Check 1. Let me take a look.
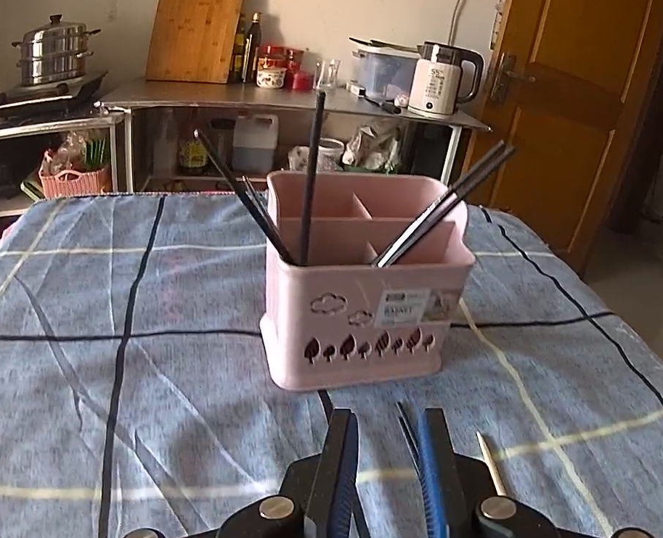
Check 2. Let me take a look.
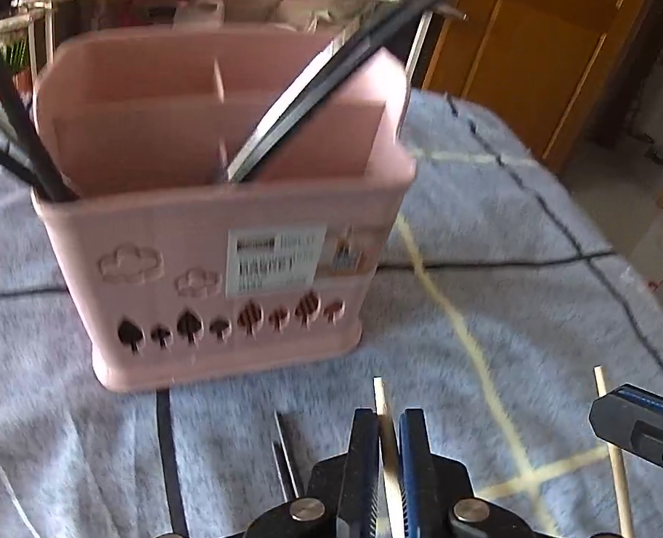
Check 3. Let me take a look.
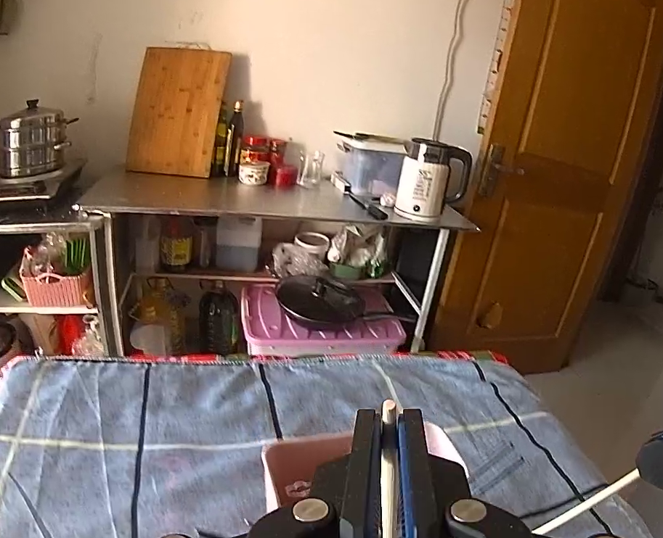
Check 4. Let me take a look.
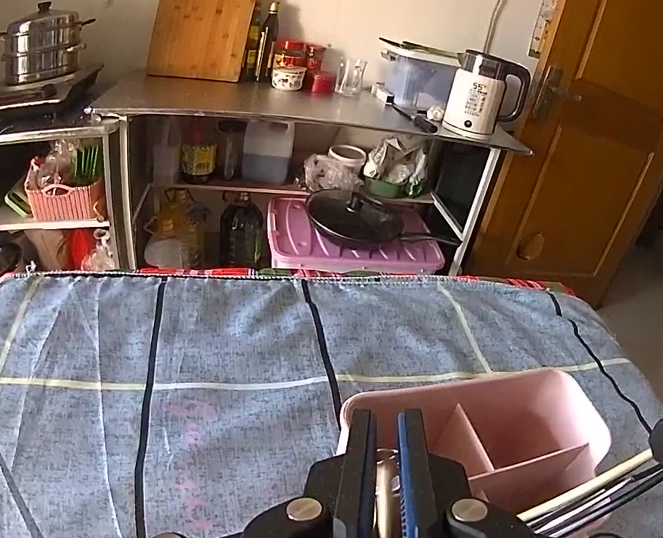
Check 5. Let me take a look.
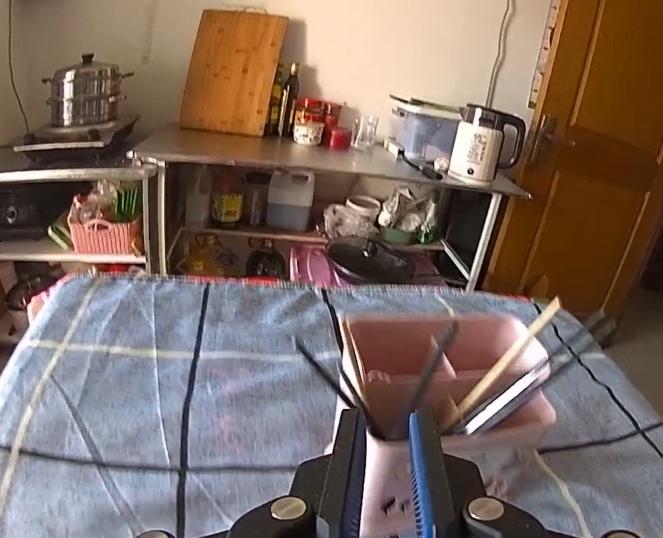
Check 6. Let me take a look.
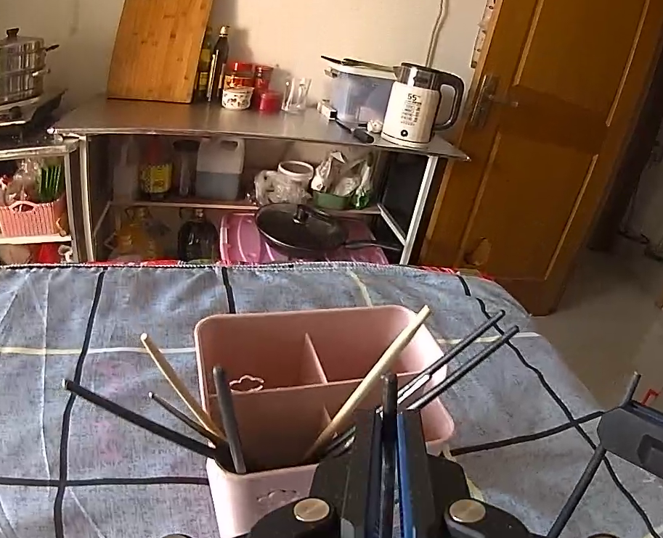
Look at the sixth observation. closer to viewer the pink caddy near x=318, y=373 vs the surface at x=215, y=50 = The pink caddy near x=318, y=373.
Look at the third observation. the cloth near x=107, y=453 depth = 42.3 cm.
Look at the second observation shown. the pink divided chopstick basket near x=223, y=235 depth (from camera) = 15.9 cm.
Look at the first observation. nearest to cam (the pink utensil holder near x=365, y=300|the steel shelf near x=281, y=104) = The pink utensil holder.
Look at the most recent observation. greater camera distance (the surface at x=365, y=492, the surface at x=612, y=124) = The surface at x=612, y=124.
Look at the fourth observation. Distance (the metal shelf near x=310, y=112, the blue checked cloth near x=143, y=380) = 91.2 cm.
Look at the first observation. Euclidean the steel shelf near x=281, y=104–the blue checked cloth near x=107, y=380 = 105.1 cm.
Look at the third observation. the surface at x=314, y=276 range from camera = 154.7 cm.
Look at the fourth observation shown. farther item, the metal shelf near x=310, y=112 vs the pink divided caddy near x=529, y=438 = The metal shelf.
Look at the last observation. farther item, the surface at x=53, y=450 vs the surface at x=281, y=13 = The surface at x=281, y=13.
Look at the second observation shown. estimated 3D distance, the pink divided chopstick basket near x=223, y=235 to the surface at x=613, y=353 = 26.8 cm.
